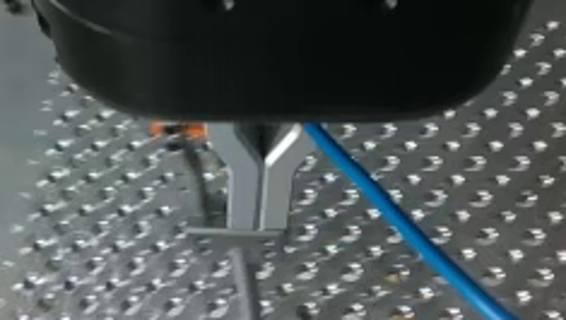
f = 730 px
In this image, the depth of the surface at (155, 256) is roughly 342 millimetres.
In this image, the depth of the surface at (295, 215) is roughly 352 millimetres.
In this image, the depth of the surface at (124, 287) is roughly 334 millimetres.
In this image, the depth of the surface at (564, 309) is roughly 324 millimetres.
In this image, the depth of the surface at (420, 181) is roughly 361 millimetres.
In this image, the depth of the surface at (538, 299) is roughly 326 millimetres.
